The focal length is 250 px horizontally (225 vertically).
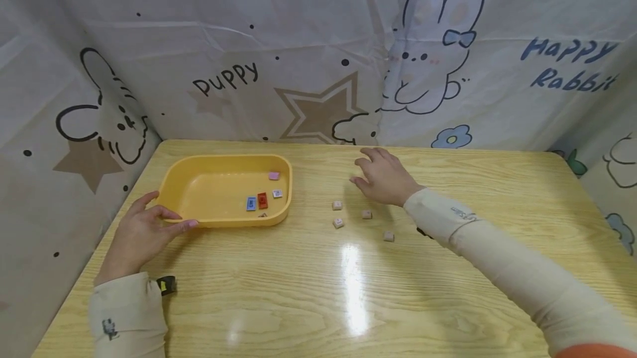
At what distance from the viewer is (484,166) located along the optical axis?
588mm

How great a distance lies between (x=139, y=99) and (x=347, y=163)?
1.555ft

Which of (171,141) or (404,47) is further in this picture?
(171,141)

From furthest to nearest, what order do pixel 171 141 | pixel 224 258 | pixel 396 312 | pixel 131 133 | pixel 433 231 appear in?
1. pixel 171 141
2. pixel 131 133
3. pixel 224 258
4. pixel 396 312
5. pixel 433 231

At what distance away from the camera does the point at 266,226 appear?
48.8 centimetres

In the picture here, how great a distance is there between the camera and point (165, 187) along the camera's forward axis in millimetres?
517

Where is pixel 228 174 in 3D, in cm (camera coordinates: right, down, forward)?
(-20.7, -1.1, 53.8)

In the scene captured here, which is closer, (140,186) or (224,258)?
(224,258)

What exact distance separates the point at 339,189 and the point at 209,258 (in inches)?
11.47

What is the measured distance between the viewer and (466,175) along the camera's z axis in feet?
1.872

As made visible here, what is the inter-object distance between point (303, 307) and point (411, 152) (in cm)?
44.9

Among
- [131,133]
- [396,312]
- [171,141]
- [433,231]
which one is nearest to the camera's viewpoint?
[433,231]

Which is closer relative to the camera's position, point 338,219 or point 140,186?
point 338,219

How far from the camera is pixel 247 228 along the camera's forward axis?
1.593 feet

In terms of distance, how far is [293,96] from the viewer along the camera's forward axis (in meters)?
0.506

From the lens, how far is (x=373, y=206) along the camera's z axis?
1.698ft

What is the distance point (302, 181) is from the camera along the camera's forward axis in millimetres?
554

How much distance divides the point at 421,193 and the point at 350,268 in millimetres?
203

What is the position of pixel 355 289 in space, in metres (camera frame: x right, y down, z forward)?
(0.054, 0.208, 0.422)

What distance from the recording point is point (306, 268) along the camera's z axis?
0.443m

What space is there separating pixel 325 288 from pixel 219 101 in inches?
18.16

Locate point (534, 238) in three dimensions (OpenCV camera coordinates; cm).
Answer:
(41.5, 12.9, 48.8)

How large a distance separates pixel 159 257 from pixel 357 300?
1.164 ft
